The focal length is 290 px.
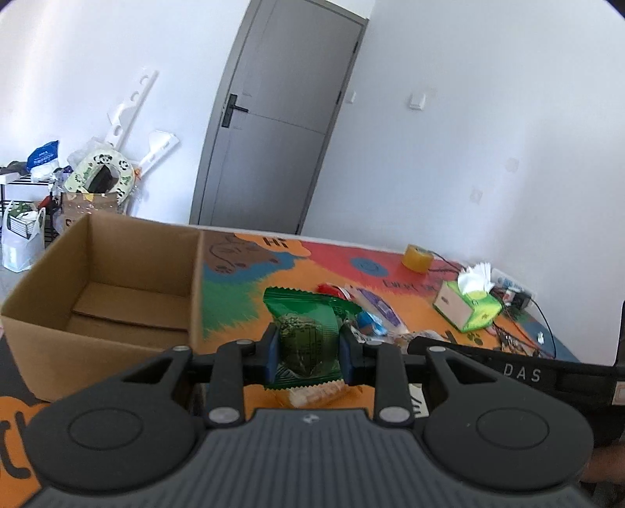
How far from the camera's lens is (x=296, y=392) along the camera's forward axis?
0.811 ft

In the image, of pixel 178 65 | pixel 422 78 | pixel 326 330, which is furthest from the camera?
pixel 178 65

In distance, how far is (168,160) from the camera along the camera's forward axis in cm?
164.1

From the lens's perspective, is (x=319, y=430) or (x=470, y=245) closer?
(x=319, y=430)

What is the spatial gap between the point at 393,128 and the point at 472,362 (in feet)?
5.183

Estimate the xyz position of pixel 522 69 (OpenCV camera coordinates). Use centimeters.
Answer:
(82.2, -73.9, 70.2)

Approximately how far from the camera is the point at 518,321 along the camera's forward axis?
0.631m

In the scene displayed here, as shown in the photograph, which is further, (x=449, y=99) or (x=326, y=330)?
(x=449, y=99)

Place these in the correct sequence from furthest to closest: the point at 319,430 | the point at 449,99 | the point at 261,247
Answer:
the point at 449,99 → the point at 261,247 → the point at 319,430

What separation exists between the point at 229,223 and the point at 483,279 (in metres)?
1.828

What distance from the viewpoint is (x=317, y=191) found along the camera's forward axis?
2111mm

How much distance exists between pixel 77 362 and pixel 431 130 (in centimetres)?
142.8

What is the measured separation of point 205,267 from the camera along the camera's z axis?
1.469 ft

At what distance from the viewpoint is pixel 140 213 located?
173.0 centimetres

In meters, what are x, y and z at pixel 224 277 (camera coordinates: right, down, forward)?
(-0.132, 0.025, 0.440)

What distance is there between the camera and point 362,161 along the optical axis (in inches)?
65.00

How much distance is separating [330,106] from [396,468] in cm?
219.8

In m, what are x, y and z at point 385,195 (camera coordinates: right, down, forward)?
(0.393, -0.341, 1.456)

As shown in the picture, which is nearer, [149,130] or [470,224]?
[470,224]

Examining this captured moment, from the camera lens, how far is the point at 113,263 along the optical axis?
30.0 cm

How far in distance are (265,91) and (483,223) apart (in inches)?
61.20

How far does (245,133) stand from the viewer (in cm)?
178.4

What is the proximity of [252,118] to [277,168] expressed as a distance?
1.348 feet
